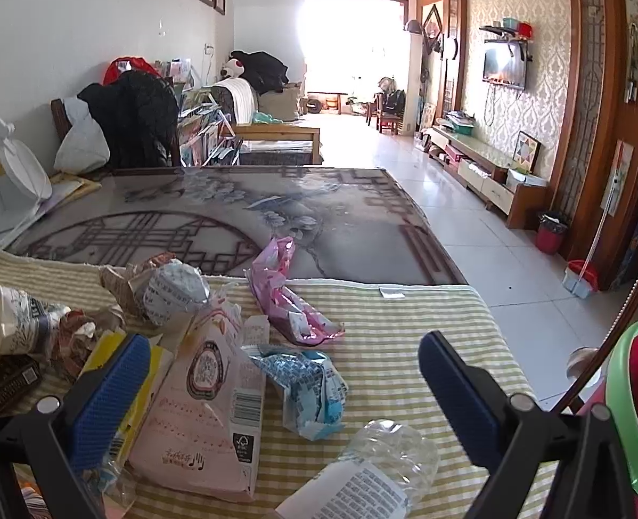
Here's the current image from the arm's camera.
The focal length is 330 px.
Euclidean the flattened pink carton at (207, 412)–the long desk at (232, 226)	12.4 inches.
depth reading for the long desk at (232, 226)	17.8 inches.
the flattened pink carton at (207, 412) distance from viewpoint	6.9 inches.
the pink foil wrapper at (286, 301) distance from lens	10.7 inches.
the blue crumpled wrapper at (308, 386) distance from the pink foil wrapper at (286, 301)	3.5 inches.
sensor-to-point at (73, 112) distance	24.5 inches.
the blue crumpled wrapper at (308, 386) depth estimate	7.8 inches.
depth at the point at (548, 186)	80.4 inches.
